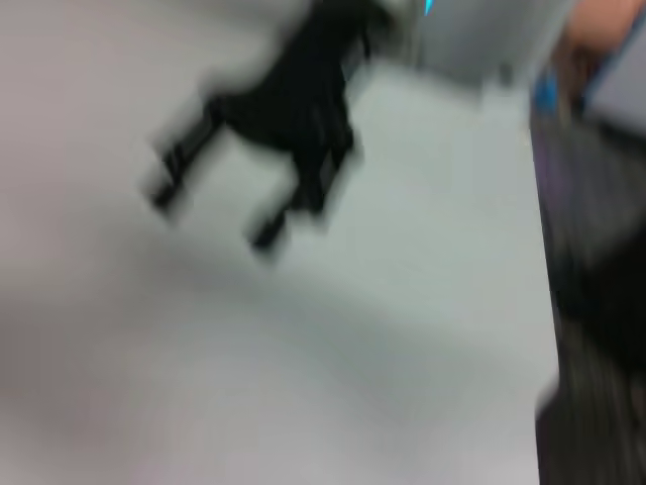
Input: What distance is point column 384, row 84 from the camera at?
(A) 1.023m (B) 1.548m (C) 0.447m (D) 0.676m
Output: D
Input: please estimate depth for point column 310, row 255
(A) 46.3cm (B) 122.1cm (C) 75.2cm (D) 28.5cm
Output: A
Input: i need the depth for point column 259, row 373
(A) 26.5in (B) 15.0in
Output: B
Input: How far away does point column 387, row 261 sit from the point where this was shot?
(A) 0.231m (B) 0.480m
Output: B
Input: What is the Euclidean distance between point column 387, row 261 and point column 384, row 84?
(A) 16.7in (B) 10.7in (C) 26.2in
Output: B
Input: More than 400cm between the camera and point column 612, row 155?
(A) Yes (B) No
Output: B
